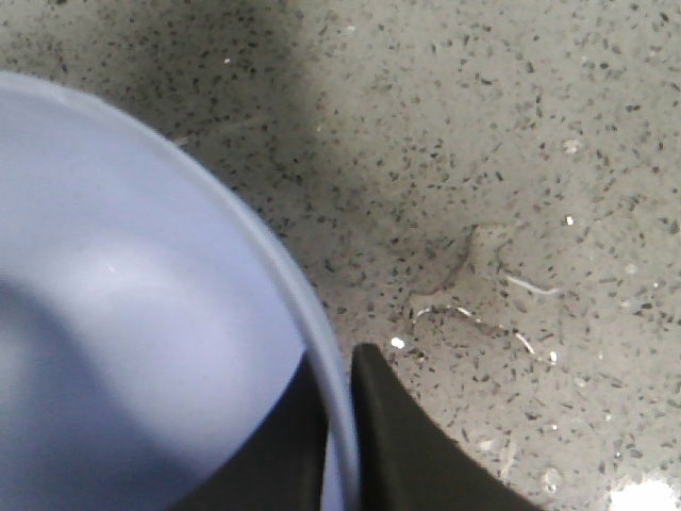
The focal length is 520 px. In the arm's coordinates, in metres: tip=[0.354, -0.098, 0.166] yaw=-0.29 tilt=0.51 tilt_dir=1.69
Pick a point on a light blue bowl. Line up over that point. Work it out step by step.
Light blue bowl: at (128, 318)
Where the gripper would land: (378, 360)
Gap right in the picture ≈ -0.063 m
Gap up in the picture ≈ 0.016 m
Picture right, in the arm's axes = (cos(yaw), sin(yaw)) = (cos(-0.29), sin(-0.29)) = (0.958, -0.286)
Picture up, in the arm's axes = (-sin(yaw), cos(yaw)) = (0.286, 0.958)
Move = gap right × picture right + gap up × picture up = -0.063 × (0.958, -0.286) + 0.016 × (0.286, 0.958) = (-0.056, 0.033) m
Goal = tip + move = (0.354, -0.098) + (-0.056, 0.033) = (0.298, -0.065) m
Distance to move = √((-0.056)² + 0.033²) = 0.065 m
Lined up before moving (within 0.02 m)? 0.065 ≥ 0.02, so no
